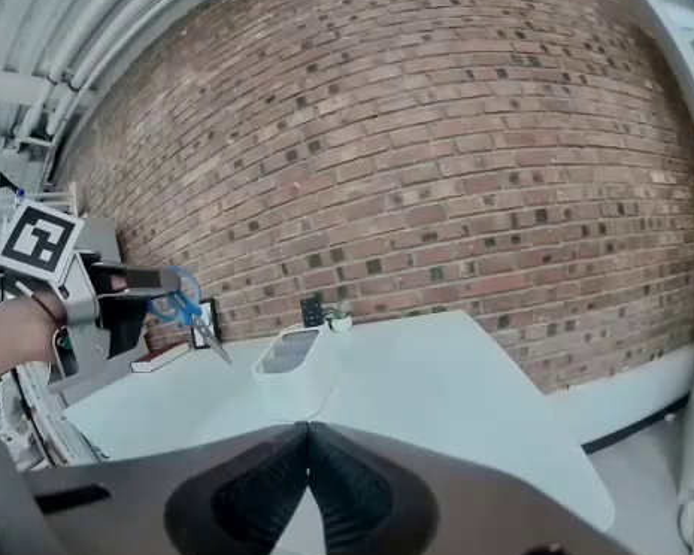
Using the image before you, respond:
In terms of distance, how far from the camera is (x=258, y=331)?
2.652 ft

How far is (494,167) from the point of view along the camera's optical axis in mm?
614

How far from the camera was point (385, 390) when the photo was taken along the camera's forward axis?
341mm

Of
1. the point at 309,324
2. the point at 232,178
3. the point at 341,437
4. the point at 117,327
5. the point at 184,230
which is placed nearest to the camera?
the point at 341,437

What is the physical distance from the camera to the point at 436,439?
8.60 inches

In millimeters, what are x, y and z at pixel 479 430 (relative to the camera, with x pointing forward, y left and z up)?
(215, -164, -171)

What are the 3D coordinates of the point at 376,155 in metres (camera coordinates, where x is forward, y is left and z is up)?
(0.666, -0.097, 0.368)

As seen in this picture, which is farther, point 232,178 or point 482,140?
point 232,178

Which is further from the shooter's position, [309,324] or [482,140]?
[482,140]

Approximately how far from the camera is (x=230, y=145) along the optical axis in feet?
2.418

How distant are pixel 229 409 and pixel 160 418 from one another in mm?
183

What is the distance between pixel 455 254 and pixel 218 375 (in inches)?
30.20

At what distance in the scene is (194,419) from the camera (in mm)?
316

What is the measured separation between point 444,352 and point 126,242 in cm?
152.1

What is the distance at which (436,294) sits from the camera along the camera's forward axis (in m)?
0.684

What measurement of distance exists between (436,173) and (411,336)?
47.1 cm

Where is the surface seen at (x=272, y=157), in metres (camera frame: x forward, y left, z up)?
(0.718, 0.241, 0.421)

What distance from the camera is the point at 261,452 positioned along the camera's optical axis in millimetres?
62

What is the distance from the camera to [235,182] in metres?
0.751

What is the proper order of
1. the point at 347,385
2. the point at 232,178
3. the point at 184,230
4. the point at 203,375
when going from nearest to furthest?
1. the point at 347,385
2. the point at 203,375
3. the point at 232,178
4. the point at 184,230

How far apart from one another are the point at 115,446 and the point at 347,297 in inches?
28.66

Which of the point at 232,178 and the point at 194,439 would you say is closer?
the point at 194,439

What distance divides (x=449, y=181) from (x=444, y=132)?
15.4 cm
